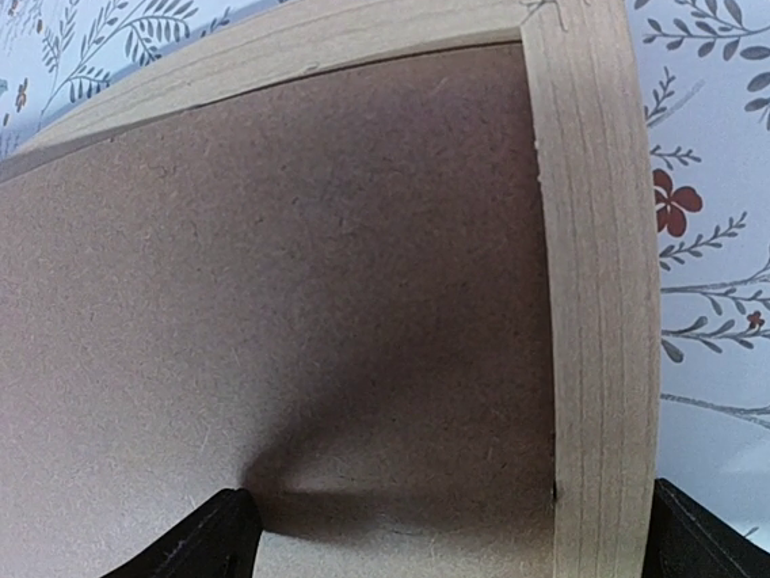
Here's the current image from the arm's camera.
**Is the brown rectangular backing board near (x=278, y=289) at a distance of less than 0.1m from the tips of the gripper fingers? Return JSON.**
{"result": true}

**In 3D, how far are the fingertips from the wood strip near (x=591, y=137) in meters? Return JSON.**
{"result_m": 0.084}

